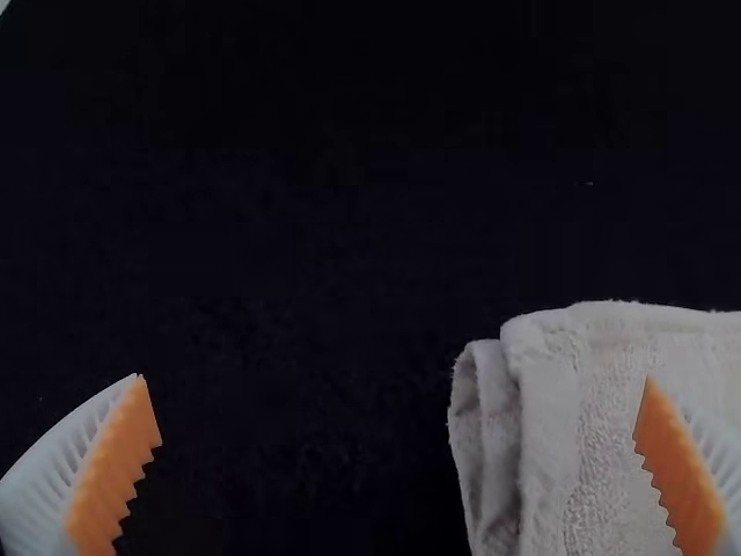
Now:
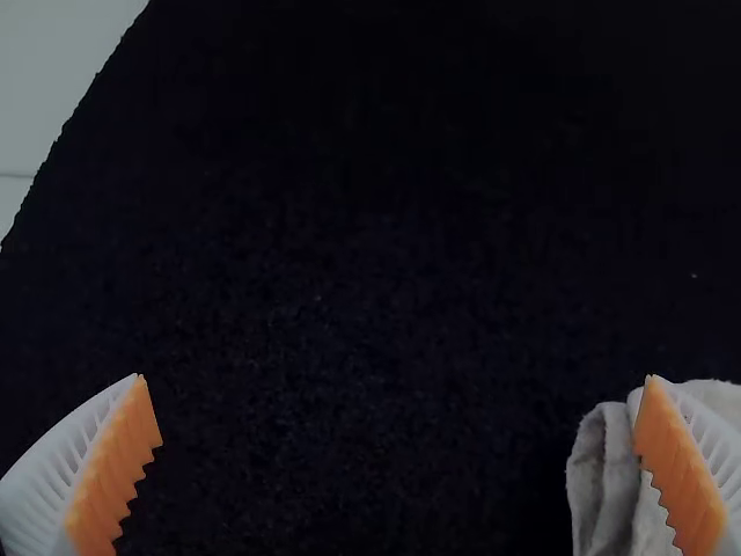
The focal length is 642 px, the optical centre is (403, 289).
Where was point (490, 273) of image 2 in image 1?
[344, 210]
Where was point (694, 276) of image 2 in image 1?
[591, 185]
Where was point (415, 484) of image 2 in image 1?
[274, 456]
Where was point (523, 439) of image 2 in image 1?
[394, 392]
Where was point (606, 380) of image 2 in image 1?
[489, 314]
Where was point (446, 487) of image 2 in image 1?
[309, 455]
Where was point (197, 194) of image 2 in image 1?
[46, 175]
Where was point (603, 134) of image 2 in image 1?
[475, 46]
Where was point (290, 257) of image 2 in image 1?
[132, 224]
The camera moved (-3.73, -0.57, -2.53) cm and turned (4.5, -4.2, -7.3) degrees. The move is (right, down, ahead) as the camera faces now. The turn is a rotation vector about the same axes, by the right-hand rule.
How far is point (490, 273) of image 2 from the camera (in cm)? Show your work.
In image 1: (344, 210)
Lens distortion: small
Corrected for the turn = (344, 210) rotated by (-4.5, 4.2, 7.3) degrees = (399, 257)
Shift in x = 399 - 490 = -91 px
Pixels from centre = 399 - 403 = -4 px
Depth = (focal length × move right - pixels from centre × move ahead) / shift = (642 × (-3.73) - (-4) × (-2.53)) / (-91) = (-2394.66 - 10.12) / (-91) = -2404.78 / (-91) = 26.4 cm
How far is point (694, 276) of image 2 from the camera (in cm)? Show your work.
In image 1: (591, 185)
Lens distortion: too large to triangulate
Estimated depth ≈ 27.6 cm
